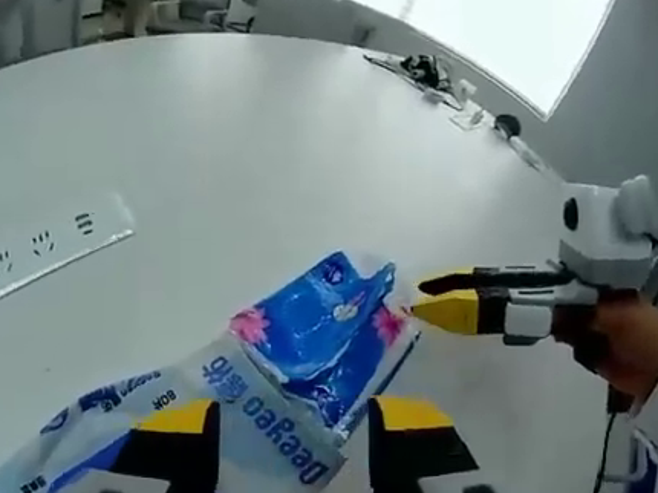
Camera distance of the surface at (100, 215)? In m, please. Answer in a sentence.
In this image, the depth of the surface at (100, 215) is roughly 0.225 m.
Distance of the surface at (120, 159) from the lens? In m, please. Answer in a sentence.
The surface at (120, 159) is at a depth of 0.275 m.
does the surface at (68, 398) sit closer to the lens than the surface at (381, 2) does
yes
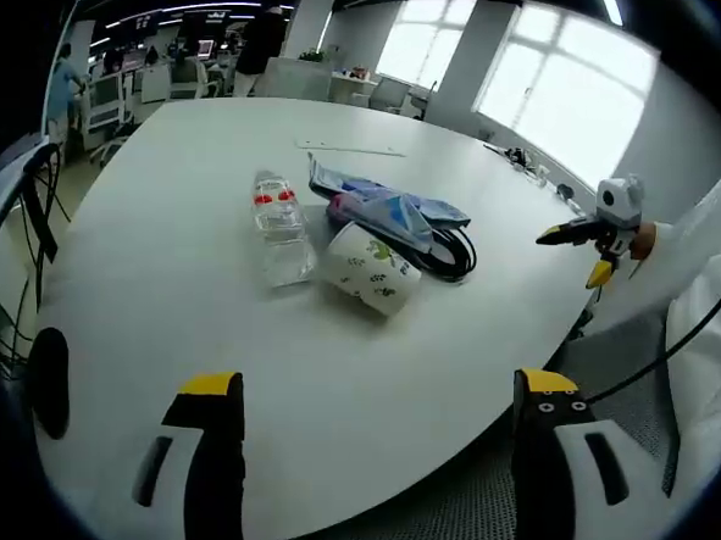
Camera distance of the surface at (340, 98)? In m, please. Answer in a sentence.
In this image, the depth of the surface at (340, 98) is roughly 2.973 m.
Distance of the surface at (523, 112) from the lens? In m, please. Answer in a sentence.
The surface at (523, 112) is at a depth of 1.865 m.
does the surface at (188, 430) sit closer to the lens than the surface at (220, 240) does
yes
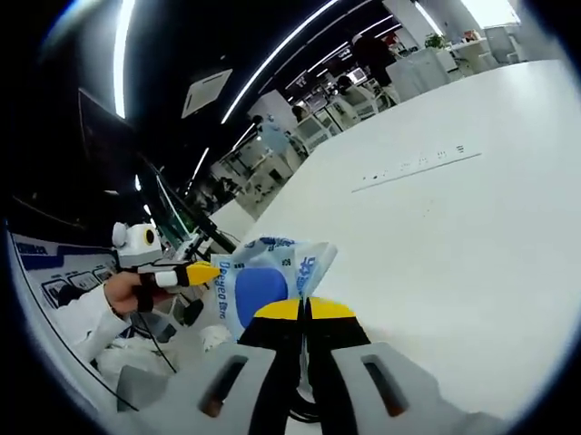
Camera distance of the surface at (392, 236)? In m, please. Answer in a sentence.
In this image, the depth of the surface at (392, 236) is roughly 0.247 m.
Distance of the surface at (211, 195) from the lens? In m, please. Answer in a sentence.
The surface at (211, 195) is at a depth of 5.098 m.
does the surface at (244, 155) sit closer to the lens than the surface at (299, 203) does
no
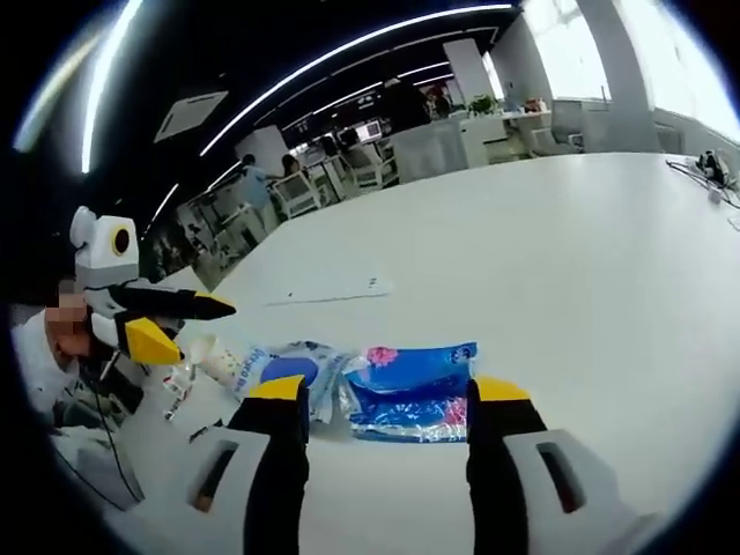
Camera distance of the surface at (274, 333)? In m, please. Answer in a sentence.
In this image, the depth of the surface at (274, 333) is roughly 0.405 m.
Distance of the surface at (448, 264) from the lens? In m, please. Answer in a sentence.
The surface at (448, 264) is at a depth of 0.388 m.
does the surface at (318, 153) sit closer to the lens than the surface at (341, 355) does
no
